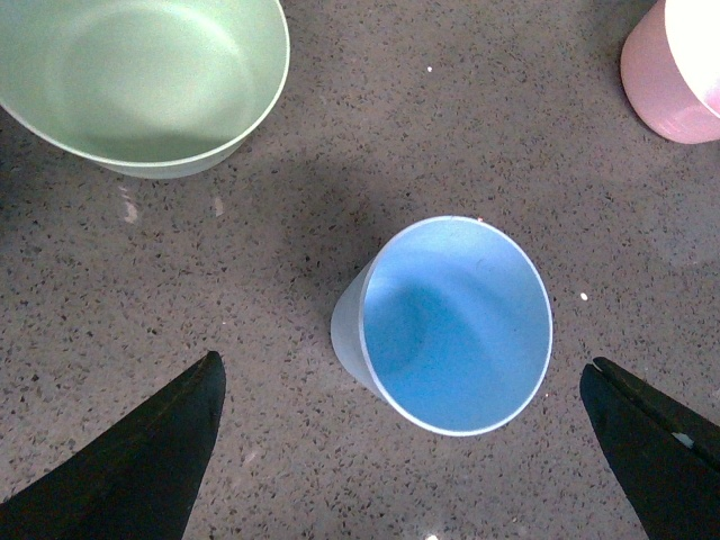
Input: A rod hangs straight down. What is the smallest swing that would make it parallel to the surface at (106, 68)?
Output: 79 degrees
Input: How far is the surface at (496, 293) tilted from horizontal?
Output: 85 degrees
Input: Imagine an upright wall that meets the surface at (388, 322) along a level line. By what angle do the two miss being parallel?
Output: 83 degrees
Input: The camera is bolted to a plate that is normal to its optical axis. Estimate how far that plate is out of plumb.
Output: 68 degrees
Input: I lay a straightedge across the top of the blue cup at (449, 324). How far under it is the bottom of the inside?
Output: 8 centimeters
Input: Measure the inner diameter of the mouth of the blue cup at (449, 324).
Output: 7 centimeters
